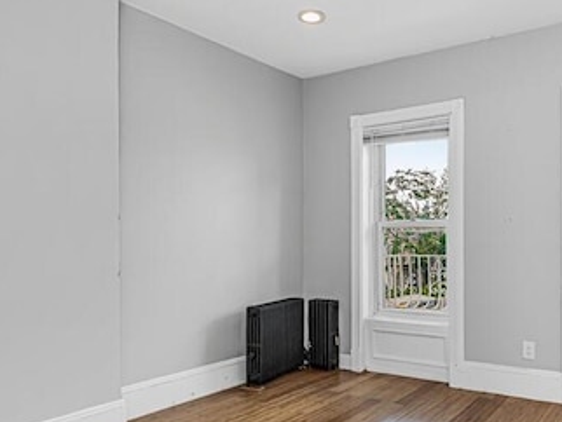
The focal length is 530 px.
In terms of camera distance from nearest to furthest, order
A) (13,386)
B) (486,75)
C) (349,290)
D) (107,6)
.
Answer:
(13,386), (107,6), (486,75), (349,290)

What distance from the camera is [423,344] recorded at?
430 centimetres

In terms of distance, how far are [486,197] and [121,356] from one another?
2.81 meters

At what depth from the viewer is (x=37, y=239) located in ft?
9.72

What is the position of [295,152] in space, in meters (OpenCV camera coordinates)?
(0.17, -0.53, 5.05)

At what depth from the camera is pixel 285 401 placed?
3.81m

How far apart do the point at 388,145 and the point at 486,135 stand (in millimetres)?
936

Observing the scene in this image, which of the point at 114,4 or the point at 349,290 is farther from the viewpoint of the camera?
the point at 349,290

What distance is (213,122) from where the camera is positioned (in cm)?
427

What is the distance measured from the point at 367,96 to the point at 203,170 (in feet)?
5.23

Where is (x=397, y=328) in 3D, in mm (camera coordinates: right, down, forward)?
(1010, 1019, 4446)

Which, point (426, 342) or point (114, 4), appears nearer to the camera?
point (114, 4)

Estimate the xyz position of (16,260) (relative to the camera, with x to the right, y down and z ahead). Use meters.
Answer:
(-1.31, 0.26, 2.87)

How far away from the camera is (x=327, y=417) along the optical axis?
3.43 metres

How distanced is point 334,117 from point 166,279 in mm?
2140

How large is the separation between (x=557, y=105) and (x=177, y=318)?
3104 millimetres

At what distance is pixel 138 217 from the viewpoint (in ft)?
12.1

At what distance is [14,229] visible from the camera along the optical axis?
113 inches

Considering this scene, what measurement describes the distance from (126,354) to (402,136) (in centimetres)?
276

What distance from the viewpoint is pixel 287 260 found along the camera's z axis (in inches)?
193

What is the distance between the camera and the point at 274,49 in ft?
14.5

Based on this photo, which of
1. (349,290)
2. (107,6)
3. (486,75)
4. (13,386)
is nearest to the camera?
(13,386)

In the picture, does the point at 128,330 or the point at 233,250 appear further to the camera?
the point at 233,250
